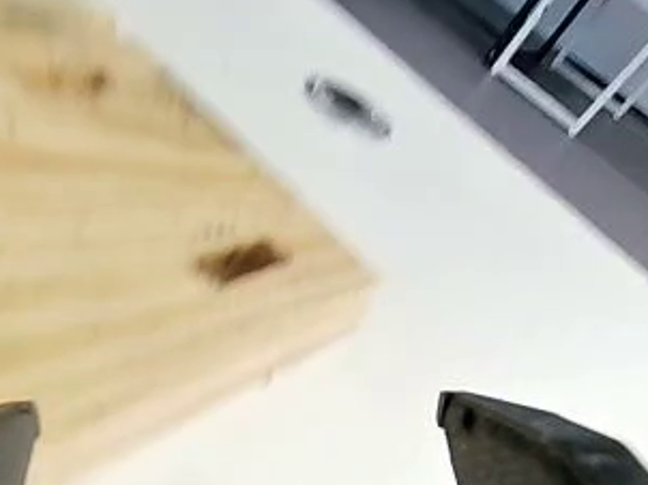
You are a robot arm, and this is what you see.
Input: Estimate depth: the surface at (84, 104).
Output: 250 mm
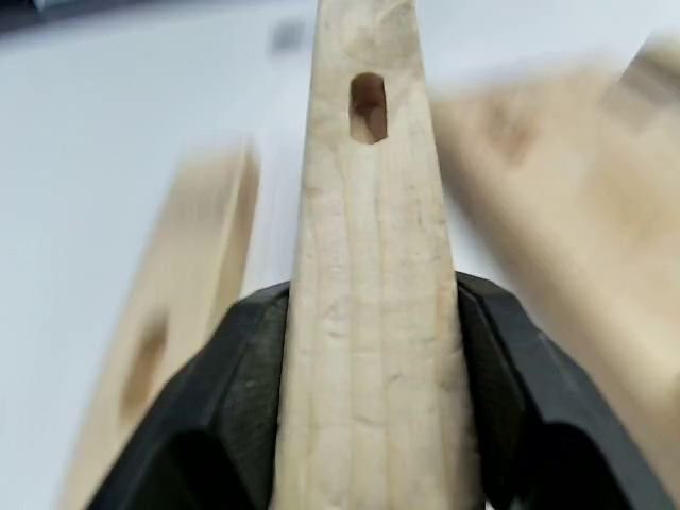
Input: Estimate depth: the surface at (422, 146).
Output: 96 mm
